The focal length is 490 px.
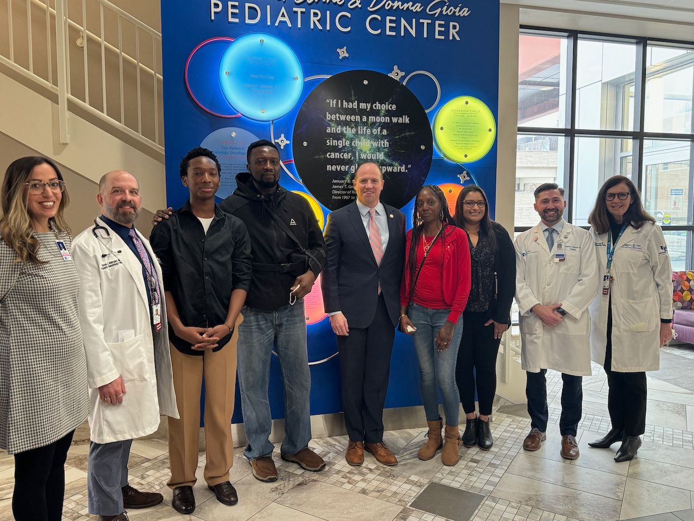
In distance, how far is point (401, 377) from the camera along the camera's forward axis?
3492 millimetres

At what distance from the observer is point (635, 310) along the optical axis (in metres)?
2.93

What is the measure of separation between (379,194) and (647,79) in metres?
5.42

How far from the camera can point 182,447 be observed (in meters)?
2.45

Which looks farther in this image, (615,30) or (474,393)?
(615,30)

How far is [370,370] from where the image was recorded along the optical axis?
2961mm

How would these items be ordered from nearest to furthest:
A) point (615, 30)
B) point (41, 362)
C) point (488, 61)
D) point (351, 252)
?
point (41, 362), point (351, 252), point (488, 61), point (615, 30)

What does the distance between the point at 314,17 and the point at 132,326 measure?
226 centimetres

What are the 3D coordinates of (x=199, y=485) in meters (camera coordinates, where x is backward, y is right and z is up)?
(-2.71, -0.81, -1.24)

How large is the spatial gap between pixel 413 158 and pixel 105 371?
2319 mm

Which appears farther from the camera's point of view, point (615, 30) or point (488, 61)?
point (615, 30)

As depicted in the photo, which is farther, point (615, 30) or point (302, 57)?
point (615, 30)

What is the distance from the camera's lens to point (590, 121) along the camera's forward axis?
6.27m

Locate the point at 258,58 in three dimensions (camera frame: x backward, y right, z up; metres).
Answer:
(-3.10, -0.55, 1.26)

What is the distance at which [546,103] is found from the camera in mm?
6156

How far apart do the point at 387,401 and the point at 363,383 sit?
0.58 metres

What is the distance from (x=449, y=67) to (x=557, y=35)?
3.36 metres

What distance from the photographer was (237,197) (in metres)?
2.72

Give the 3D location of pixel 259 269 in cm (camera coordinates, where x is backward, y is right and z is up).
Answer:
(-266, -47, -5)

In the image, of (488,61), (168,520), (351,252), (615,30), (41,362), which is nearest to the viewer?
(41,362)

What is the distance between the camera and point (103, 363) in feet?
6.35

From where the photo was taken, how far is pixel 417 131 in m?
3.38

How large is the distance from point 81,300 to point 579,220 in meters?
6.16
